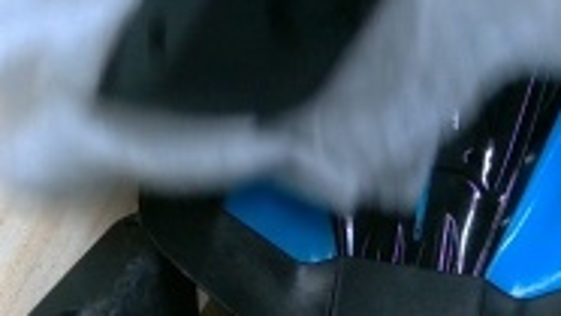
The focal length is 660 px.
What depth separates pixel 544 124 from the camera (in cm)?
7.6

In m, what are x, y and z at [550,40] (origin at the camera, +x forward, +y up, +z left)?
(0.064, 0.012, -0.027)

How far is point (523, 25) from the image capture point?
0.064 m

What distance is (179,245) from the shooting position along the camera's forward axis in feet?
0.241

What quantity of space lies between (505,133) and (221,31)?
0.035 meters

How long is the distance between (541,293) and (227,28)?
0.139ft

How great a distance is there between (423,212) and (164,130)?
0.029m

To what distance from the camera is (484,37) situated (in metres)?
0.064

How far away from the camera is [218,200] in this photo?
7.5 centimetres

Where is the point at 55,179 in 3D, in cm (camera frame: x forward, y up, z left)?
(7.3, -0.2, 2.4)

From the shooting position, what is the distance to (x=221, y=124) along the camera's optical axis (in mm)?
68

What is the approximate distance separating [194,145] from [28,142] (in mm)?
17

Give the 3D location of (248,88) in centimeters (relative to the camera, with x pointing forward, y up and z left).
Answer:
(7.1, 0.7, 0.3)

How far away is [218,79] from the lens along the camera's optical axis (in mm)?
68

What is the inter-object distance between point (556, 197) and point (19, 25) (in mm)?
60

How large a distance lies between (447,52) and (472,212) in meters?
0.019

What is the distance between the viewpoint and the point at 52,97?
0.069 metres

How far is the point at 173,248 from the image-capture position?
2.88 inches
